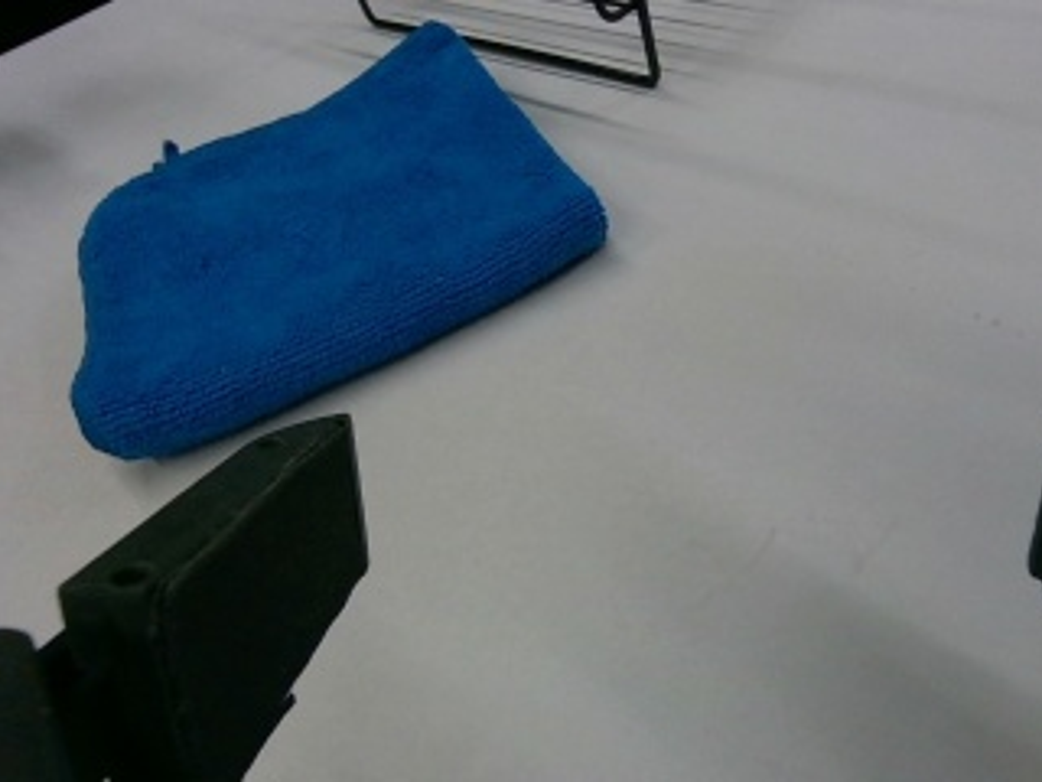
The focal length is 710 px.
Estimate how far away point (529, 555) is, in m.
0.160
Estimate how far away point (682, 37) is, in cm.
30.0
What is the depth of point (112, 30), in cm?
45.4
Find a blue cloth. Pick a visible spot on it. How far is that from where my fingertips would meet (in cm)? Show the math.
Where the fingertips would meet: pixel (686, 444), depth ≈ 11.2 cm
Blue cloth: pixel (317, 239), depth ≈ 23.6 cm
Ahead = object depth − fingertip depth = 23.6 − 11.2 = 12.4 cm
Right of the fingertips ≈ -11.3 cm
Down from the fingertips ≈ -6.0 cm
Straight-line distance = √(ahead² + right² + down²) = √(12.4² + (-11.3)² + (-6.0)²) = 17.8 cm
